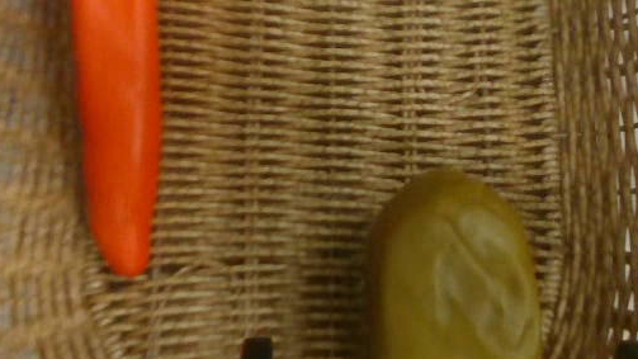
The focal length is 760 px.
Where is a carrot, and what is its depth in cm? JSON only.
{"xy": [119, 83], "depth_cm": 24.3}
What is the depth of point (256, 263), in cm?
26.3
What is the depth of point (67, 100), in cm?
25.4
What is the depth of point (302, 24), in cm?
27.6
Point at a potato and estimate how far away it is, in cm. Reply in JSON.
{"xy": [453, 317], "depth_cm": 22.4}
